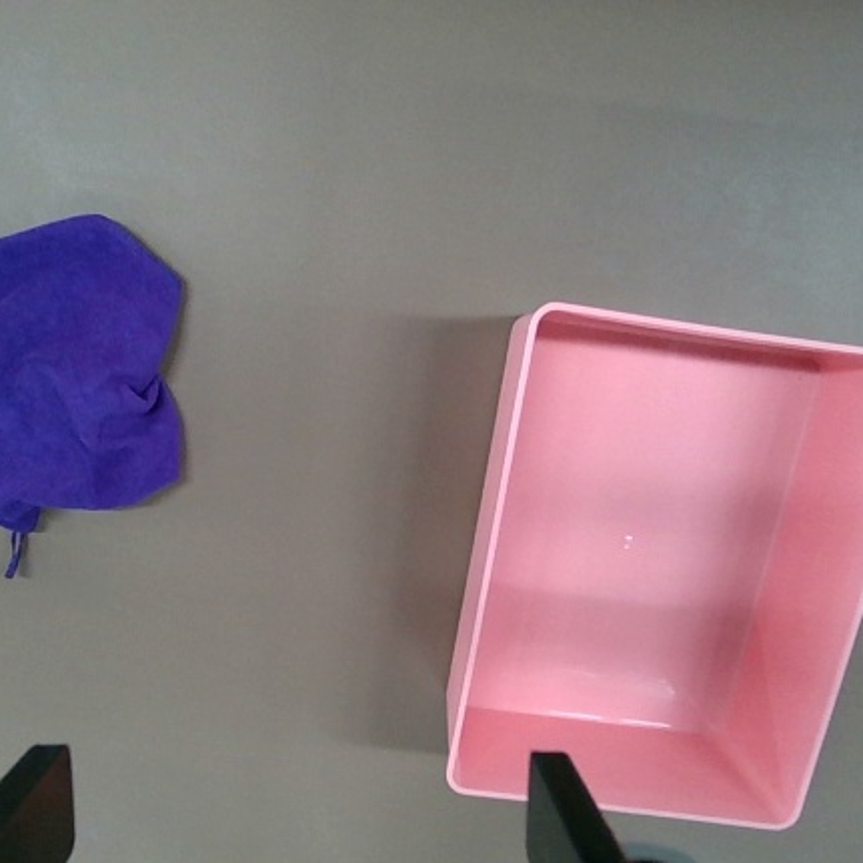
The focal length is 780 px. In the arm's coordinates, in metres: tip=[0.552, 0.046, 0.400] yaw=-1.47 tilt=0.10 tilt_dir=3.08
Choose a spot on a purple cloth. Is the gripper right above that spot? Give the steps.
Purple cloth: pixel (55, 411)
Spot straight below the gripper: (347, 446)
Gap right in the image ≈ -0.196 m
Gap up in the image ≈ 0.032 m
Image right, in the arm's axes = (cos(yaw), sin(yaw)) = (cos(-1.47), sin(-1.47)) = (0.101, -0.995)
Image up, in the arm's axes = (-sin(yaw), cos(yaw)) = (0.995, 0.101)
Move = gap right × image right + gap up × image up = -0.196 × (0.101, -0.995) + 0.032 × (0.995, 0.101) = (0.012, 0.198) m
Goal = tip + move = (0.552, 0.046) + (0.012, 0.198) = (0.564, 0.244) m
Length of the move = √(0.012² + 0.198²) = 0.198 m
Lined up (within 0.02 m)? 0.198 ≥ 0.02, so no
